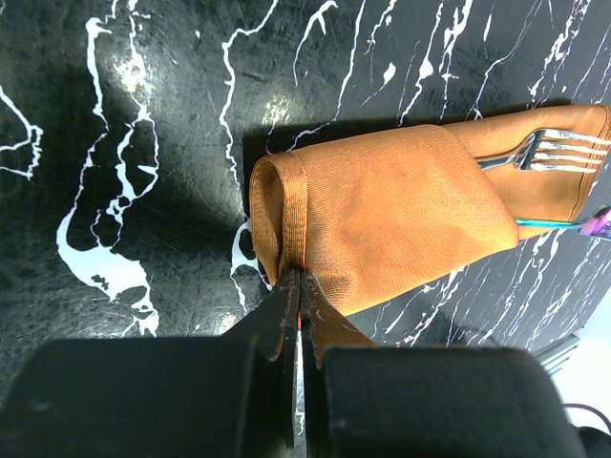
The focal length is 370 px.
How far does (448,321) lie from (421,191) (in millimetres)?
170

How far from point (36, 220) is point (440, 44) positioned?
15.6cm

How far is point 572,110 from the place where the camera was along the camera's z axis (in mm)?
221

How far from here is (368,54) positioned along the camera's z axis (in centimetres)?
13.3

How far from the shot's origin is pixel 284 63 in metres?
0.117

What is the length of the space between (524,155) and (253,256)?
0.172 m

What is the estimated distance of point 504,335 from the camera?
39.6cm

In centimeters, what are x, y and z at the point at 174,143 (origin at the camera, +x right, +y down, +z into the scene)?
(-3.9, -2.6, 10.8)

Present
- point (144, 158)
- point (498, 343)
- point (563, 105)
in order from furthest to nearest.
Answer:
point (498, 343), point (563, 105), point (144, 158)

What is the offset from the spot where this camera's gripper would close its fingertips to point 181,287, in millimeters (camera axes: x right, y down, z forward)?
(-43, 0, -17)

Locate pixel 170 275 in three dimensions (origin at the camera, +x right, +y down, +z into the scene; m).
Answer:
(-0.047, 0.015, 0.128)

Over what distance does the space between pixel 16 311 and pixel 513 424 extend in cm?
12.4

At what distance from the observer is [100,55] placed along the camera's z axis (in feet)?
0.292

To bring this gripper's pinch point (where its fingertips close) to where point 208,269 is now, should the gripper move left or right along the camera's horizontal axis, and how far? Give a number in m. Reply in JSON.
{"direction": "left", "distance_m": 0.034}

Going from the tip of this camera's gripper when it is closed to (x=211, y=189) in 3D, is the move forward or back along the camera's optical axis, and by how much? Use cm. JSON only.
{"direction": "back", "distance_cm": 2.7}

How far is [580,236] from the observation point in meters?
0.396

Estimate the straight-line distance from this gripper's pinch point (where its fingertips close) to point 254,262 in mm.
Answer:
20

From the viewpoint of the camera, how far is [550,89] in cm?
21.8

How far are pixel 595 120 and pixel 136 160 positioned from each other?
27.1 centimetres

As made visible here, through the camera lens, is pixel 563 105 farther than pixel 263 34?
Yes

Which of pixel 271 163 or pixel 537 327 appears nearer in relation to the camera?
pixel 271 163

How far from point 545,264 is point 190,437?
1.359 feet

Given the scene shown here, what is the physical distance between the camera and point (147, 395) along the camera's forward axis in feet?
0.103

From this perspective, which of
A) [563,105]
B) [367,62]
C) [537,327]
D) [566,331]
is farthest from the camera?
[566,331]

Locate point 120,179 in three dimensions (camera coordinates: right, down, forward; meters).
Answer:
(-0.052, -0.015, 0.104)

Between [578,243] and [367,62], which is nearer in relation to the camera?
[367,62]

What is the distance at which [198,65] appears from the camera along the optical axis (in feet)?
0.336
